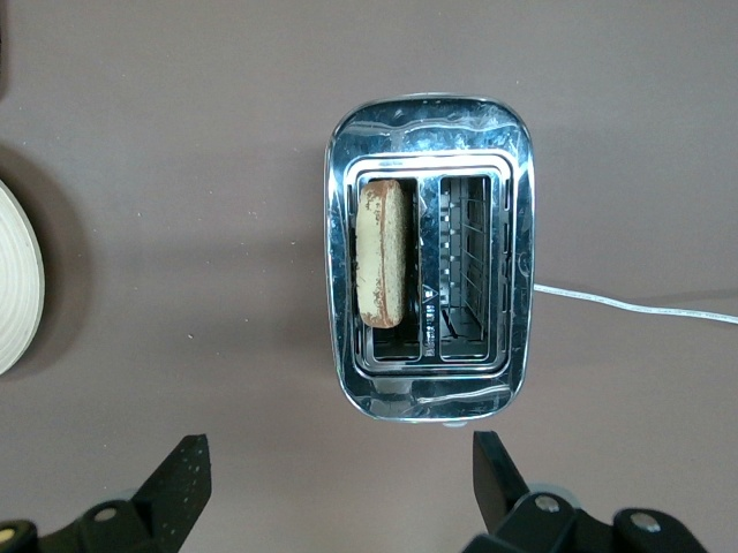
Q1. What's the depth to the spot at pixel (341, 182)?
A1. 32.1 centimetres

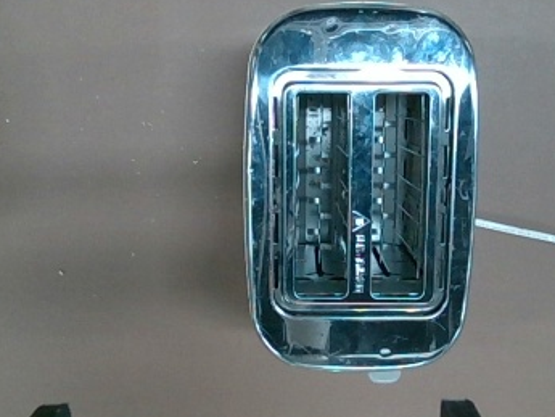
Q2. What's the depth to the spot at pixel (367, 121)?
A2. 40.4 centimetres

